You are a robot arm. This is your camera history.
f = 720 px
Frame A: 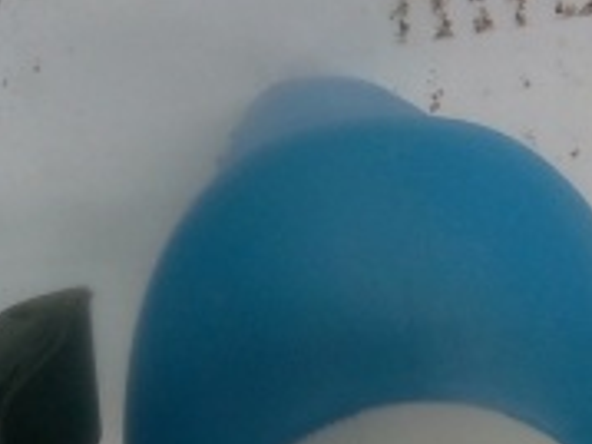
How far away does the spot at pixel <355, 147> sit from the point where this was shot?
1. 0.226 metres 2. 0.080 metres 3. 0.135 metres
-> 2.
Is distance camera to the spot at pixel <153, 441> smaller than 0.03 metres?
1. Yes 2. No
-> 2.
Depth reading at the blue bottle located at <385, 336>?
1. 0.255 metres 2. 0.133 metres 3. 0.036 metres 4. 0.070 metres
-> 4.
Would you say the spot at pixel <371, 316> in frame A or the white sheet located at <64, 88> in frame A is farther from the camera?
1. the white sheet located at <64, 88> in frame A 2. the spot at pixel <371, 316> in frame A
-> 1.
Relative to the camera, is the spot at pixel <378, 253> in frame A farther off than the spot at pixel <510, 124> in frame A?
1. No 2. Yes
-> 1.
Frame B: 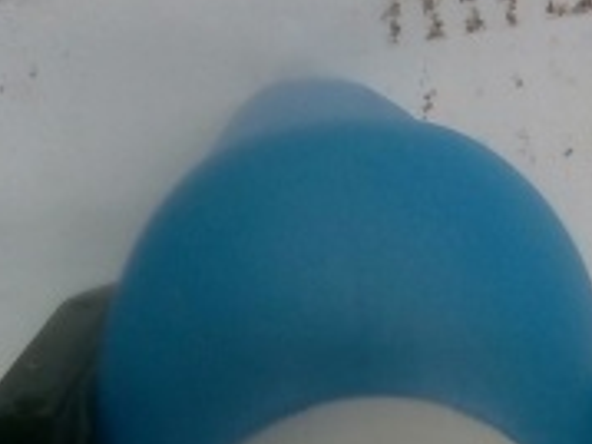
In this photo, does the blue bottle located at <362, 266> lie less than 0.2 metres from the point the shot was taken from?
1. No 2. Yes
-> 2.
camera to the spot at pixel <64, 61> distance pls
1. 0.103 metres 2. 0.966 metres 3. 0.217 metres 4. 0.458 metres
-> 3.
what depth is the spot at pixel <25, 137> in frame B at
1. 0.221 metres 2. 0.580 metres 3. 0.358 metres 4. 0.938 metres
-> 1.
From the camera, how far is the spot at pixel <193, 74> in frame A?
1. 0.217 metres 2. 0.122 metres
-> 1.
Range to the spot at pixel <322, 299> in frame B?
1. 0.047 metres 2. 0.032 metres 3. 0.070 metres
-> 3.
